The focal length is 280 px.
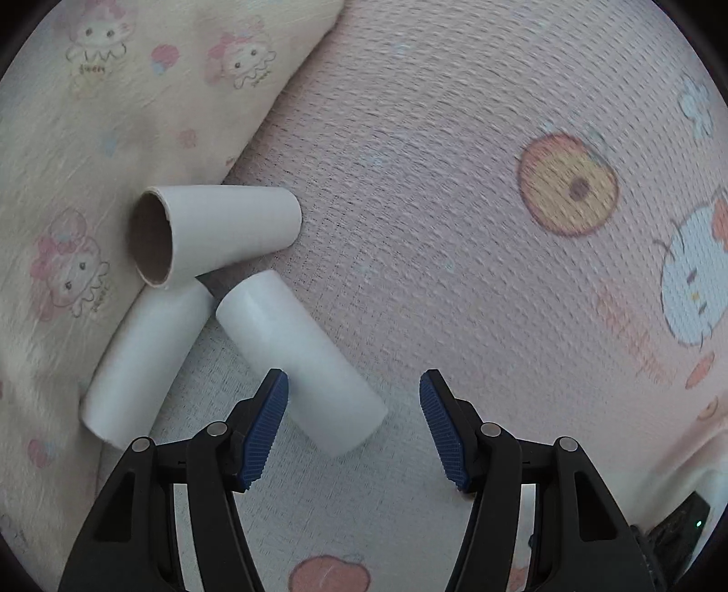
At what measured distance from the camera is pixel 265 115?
0.132m

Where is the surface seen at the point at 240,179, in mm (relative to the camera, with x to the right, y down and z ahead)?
(-75, -78, 154)

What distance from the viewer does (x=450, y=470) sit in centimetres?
7.6

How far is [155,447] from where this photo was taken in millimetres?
62

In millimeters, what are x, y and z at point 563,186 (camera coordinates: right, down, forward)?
(113, -65, 114)

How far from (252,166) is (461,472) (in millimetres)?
184

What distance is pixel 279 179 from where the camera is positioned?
15.0 cm

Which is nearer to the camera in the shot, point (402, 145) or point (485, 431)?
point (485, 431)

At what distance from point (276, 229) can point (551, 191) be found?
151mm

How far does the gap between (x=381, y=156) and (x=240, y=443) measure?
14.4cm

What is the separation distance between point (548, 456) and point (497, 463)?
24 millimetres

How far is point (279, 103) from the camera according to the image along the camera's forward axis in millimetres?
132

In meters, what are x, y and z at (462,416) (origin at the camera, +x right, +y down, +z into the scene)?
(0.035, 0.038, 0.085)

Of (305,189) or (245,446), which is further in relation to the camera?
(305,189)

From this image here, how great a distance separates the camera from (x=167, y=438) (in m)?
0.147

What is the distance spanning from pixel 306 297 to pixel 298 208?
55mm

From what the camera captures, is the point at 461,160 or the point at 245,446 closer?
the point at 245,446

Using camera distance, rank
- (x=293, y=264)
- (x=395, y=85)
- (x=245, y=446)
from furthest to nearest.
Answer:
(x=293, y=264), (x=395, y=85), (x=245, y=446)

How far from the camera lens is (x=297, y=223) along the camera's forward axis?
152 millimetres

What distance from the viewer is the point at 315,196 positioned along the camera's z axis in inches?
5.90

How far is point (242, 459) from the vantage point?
0.065 m

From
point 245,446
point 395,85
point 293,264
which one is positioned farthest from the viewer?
point 293,264

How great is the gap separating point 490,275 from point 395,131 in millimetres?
95
